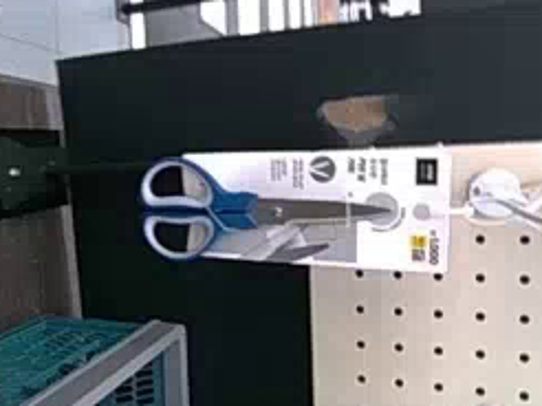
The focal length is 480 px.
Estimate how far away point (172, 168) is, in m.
0.46
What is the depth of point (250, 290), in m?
0.45
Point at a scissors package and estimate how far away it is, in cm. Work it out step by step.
Location: (342, 208)
Endpoints: (206, 210), (448, 210)
Apparent size = 448 − 206 = 242 px
True size ≈ 15.1 cm
Distance = focal length × true size / apparent size = 480 × 15.1 / 242 = 30.0 cm
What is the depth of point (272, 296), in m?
0.44
